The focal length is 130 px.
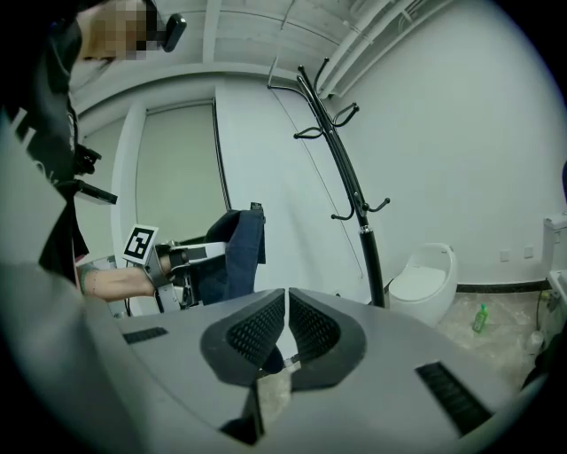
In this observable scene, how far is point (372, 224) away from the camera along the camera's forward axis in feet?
4.338

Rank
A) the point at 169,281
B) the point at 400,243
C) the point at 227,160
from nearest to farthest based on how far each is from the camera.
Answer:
the point at 169,281 < the point at 227,160 < the point at 400,243

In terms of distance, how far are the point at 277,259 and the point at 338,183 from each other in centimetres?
90.6

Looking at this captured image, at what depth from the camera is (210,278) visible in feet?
0.720

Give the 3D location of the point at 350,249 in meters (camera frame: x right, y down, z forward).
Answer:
(0.604, 0.229, 1.148)

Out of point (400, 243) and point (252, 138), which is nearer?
point (252, 138)

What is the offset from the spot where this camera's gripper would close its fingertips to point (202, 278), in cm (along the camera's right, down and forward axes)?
(-14.6, 4.8, 11.1)

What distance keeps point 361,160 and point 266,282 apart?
5.563 ft

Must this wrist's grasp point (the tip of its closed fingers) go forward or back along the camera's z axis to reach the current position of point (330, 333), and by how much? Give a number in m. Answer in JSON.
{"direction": "back", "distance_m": 0.046}

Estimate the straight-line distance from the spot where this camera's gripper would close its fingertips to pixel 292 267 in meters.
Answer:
0.865

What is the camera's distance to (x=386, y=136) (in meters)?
1.079

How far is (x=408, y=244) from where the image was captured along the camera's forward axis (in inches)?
46.11

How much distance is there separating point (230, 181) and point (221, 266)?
0.775 m

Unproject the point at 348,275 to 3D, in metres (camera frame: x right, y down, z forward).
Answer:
(0.578, 0.458, 1.102)

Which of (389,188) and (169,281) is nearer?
(169,281)

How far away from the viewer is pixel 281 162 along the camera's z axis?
40.23 inches

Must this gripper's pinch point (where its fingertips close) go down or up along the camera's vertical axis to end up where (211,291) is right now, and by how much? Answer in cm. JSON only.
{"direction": "down", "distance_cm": 6.9}

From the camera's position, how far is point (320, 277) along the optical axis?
998 mm

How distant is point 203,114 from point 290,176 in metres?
1.137

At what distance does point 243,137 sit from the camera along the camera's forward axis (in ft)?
3.058

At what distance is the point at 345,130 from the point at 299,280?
1857 mm

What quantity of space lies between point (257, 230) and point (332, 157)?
136.2cm

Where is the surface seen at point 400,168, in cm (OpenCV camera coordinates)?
(119.9, -57.9, 107.9)

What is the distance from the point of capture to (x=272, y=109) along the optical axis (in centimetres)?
108.3

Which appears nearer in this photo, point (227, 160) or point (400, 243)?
point (227, 160)

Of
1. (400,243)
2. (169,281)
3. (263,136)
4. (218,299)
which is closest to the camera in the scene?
(169,281)

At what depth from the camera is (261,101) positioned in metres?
1.057
